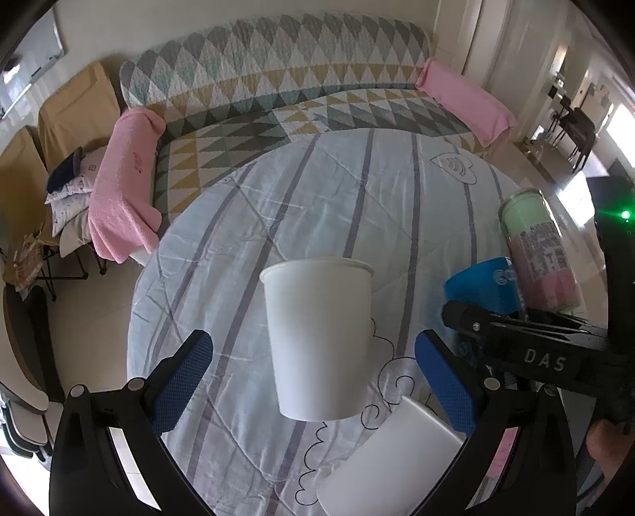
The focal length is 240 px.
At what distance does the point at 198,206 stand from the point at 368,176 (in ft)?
0.601

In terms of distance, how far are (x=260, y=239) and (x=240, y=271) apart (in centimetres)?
3.4

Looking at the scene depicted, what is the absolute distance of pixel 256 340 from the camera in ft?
0.565

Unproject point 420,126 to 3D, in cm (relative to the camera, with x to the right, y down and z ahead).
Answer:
(47.0, -58.7, 86.5)

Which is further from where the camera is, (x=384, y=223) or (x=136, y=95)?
(x=136, y=95)

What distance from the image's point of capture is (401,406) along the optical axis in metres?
0.143

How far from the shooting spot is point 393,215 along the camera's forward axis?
224mm

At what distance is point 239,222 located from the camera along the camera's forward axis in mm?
219

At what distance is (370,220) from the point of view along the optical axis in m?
0.221

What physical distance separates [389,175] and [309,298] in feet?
0.617

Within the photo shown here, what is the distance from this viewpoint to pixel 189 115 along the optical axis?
0.804 m

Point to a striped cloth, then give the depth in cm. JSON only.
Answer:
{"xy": [318, 206], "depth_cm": 22.7}

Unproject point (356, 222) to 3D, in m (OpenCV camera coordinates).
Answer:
(0.041, -0.036, 0.220)

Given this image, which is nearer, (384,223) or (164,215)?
(384,223)

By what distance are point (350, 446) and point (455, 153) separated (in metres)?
0.361

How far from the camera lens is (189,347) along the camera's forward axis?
89mm

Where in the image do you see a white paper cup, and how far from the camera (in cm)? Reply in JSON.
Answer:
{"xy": [320, 337], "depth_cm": 12.2}

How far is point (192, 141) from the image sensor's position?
0.812 meters

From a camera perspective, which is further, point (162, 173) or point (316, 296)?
point (162, 173)

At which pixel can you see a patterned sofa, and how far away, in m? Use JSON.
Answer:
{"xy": [278, 91], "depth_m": 0.890}
